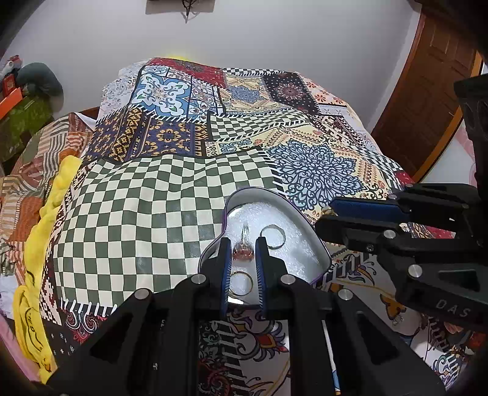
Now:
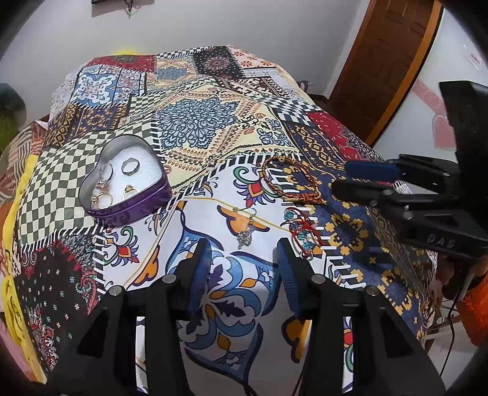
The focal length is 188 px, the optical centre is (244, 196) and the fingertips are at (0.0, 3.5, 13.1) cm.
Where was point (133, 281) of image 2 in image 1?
[286, 375]
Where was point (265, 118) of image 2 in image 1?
[386, 189]
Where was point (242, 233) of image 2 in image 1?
[394, 316]
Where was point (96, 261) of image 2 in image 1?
[228, 356]
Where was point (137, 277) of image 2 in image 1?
[289, 368]
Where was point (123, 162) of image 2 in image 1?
[261, 229]
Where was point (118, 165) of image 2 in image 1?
[255, 233]
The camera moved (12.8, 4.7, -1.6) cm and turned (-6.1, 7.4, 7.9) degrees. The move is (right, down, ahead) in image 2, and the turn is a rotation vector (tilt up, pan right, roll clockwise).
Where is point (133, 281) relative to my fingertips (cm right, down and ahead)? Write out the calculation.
In image 1: (286, 375)
Lens distortion: too large to triangulate
Depth by eye ≈ 12.4 cm
Right of the camera ≈ -9.2 cm
Down from the camera ≈ 7.1 cm
From the fingertips = (right, down, depth) - fingertips = (-9.2, 7.1, 12.4) - (0.0, 3.5, 13.1) = (-9.2, 3.6, -0.7) cm
Is that point where the fingertips would close? no
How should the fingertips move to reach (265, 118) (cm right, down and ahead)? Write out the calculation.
In image 1: (386, 189)
Lens distortion: too large to triangulate
Depth by eye ≈ 23.0 cm
Right of the camera ≈ 2.7 cm
Down from the camera ≈ -10.1 cm
From the fingertips = (right, down, depth) - fingertips = (2.7, -10.1, 23.0) - (0.0, 3.5, 13.1) = (2.7, -13.6, 9.9) cm
Is that point where the fingertips would close? no
